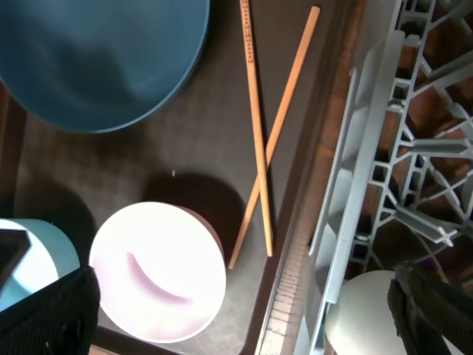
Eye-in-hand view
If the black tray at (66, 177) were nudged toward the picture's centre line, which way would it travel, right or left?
Right
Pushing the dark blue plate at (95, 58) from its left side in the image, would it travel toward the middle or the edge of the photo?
The middle
